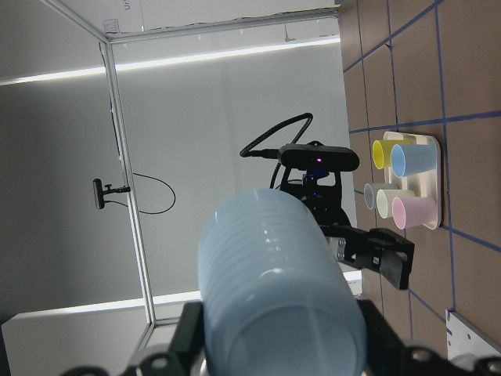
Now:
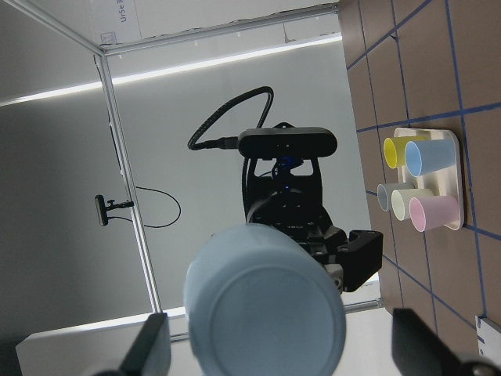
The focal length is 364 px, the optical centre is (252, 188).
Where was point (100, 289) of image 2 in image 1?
[90, 272]
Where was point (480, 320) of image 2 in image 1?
[449, 314]
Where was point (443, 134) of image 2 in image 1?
[427, 139]
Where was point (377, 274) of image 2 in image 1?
[360, 273]
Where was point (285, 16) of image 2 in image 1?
[287, 16]
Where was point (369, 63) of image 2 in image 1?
[364, 68]
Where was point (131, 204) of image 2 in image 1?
[128, 190]
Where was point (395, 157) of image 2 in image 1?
[382, 159]
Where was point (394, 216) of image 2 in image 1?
[378, 214]
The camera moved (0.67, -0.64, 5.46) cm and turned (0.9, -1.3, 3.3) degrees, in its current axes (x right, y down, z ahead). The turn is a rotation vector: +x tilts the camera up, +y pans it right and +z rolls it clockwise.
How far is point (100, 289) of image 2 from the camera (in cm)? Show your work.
In image 1: (90, 272)
Lens distortion: small
Corrected for the turn = (90, 272) rotated by (-0.9, 1.3, -3.3) degrees = (104, 286)
Shift in x = 104 - 100 = 4 px, too small to triangulate
Depth by eye ≈ 229.7 cm
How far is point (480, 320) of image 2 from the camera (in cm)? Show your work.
In image 1: (449, 314)
Lens distortion: small
Corrected for the turn = (449, 314) rotated by (-0.9, 1.3, -3.3) degrees = (468, 310)
Shift in x = 468 - 480 = -12 px
Pixels from centre = 468 - 252 = 216 px
Depth = (focal length · move right - pixels from centre · move ahead) / shift = (364 · 0.67 - 216 · 5.46) / (-12) = (243.88 - 1179.36) / (-12) = -935.48 / (-12) = 78.0 cm
